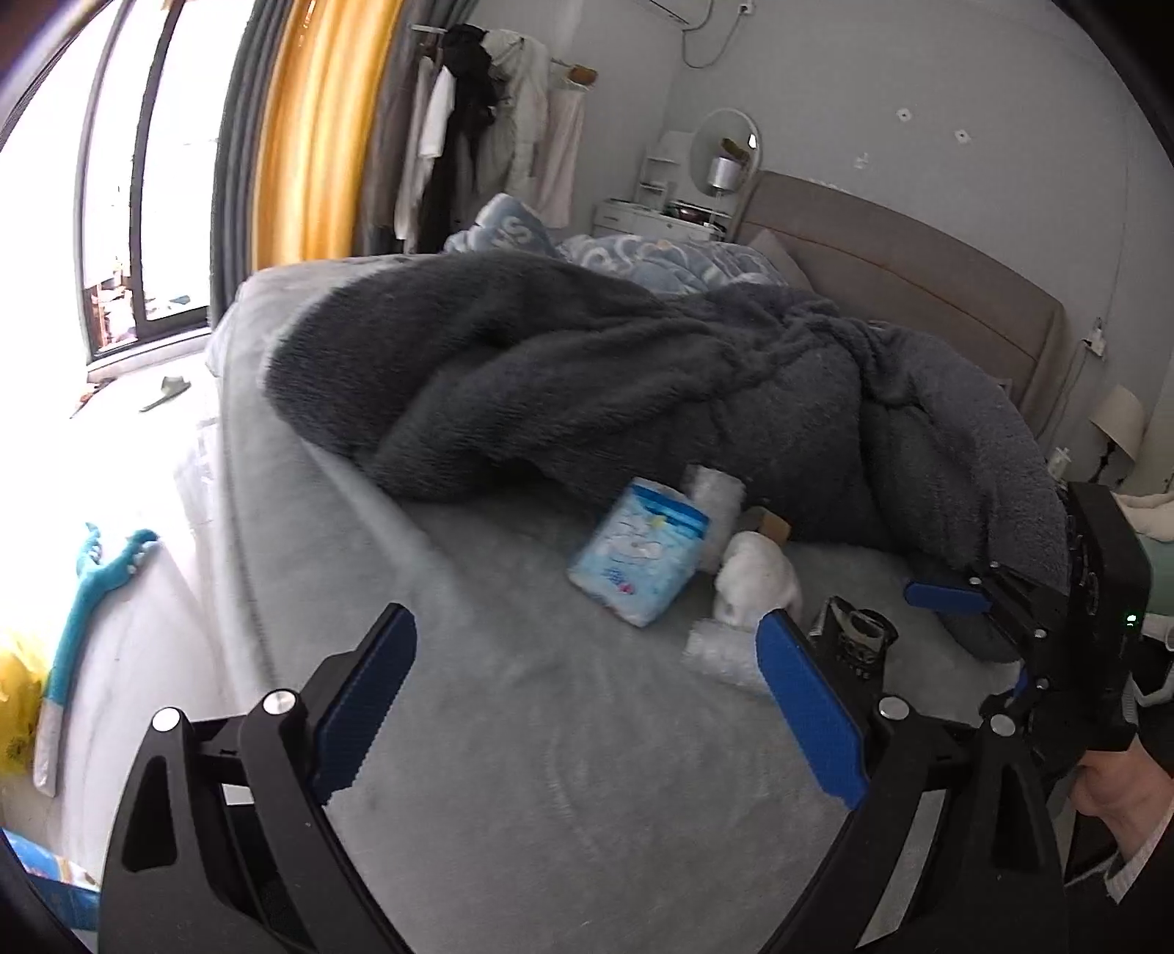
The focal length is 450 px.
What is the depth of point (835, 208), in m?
1.474
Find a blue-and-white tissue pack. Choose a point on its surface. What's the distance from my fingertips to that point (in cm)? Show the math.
Where the fingertips would meet: pixel (584, 604), depth ≈ 13.1 cm
Blue-and-white tissue pack: pixel (642, 555), depth ≈ 24.6 cm
Forward = object depth - fingertip depth = 24.6 - 13.1 = 11.5 cm
Right of the fingertips ≈ 3.2 cm
Down from the fingertips ≈ 0.3 cm
Straight-line distance = √(forward² + right² + down²) = √(11.5² + 3.2² + 0.3²) = 11.9 cm
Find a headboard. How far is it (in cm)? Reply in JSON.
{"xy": [874, 260], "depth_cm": 138.0}
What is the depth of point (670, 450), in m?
0.281
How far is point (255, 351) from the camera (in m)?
0.439
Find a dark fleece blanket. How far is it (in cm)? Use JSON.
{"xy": [442, 372], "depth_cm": 25.3}
